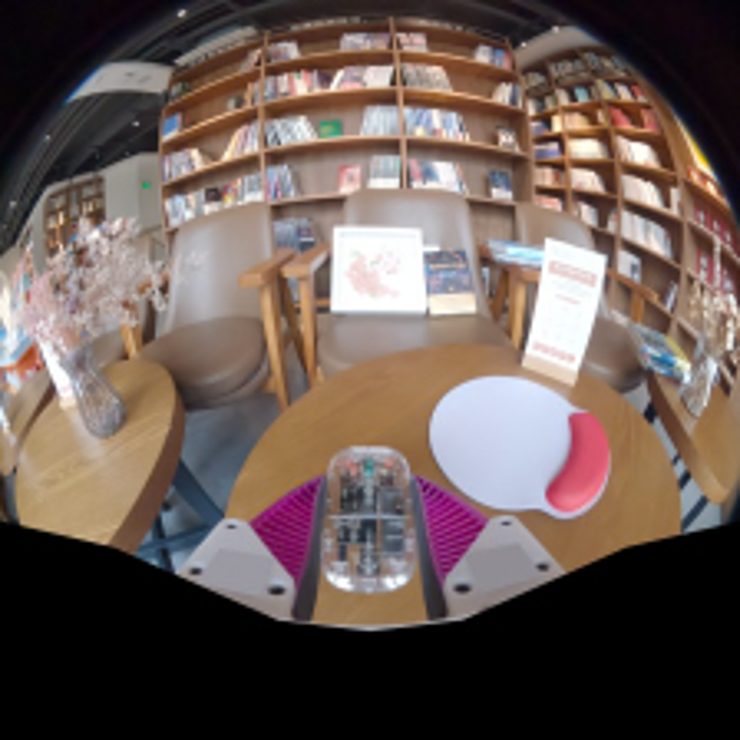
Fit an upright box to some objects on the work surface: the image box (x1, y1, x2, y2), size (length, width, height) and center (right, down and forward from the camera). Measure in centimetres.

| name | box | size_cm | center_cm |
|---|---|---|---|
| white mouse pad | [429, 377, 611, 519] | [23.9, 22.2, 2.1] | [19.4, 7.5, 31.7] |

